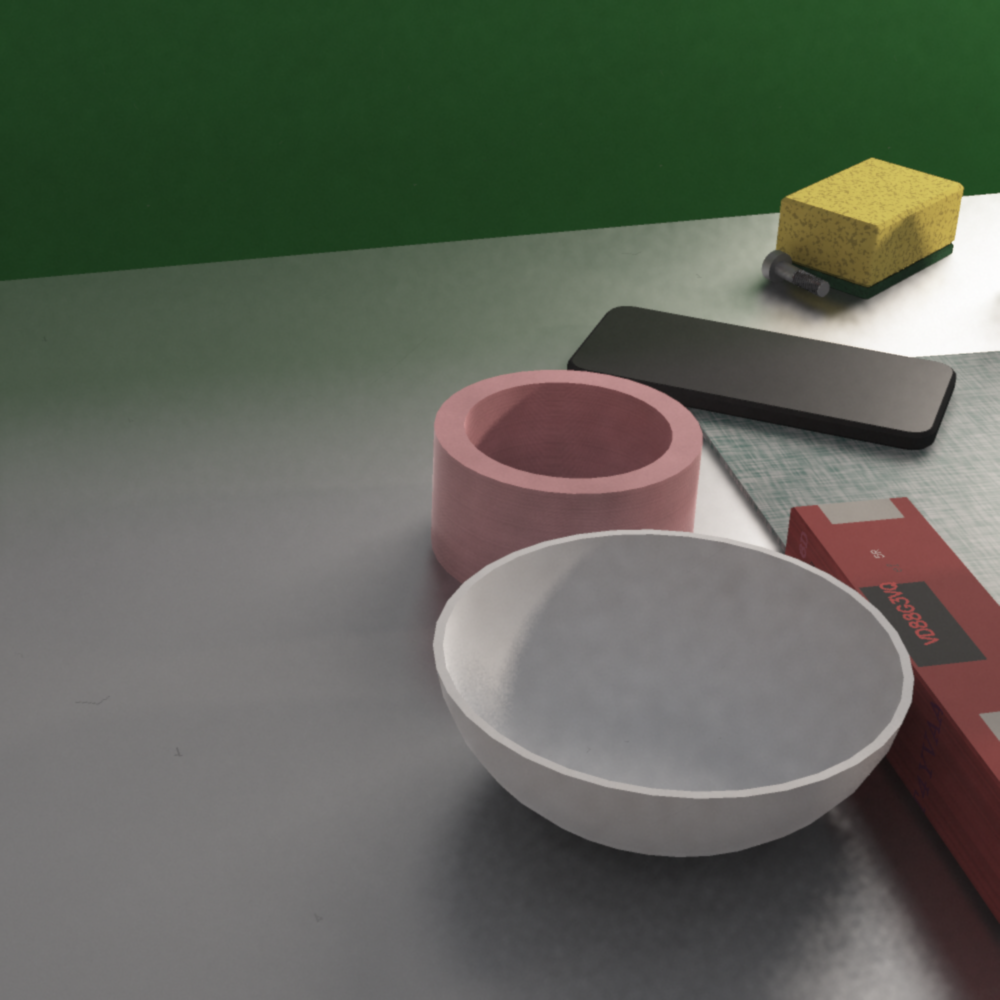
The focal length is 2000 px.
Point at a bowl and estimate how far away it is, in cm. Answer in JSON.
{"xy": [671, 687], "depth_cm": 65.8}
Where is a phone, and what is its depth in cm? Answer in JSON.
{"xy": [773, 376], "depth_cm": 86.0}
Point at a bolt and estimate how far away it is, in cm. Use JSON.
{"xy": [784, 269], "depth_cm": 96.8}
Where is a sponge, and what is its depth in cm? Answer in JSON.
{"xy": [870, 226], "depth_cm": 94.8}
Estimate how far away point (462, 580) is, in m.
0.723
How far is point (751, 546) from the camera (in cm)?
65.8
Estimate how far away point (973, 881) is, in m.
0.583
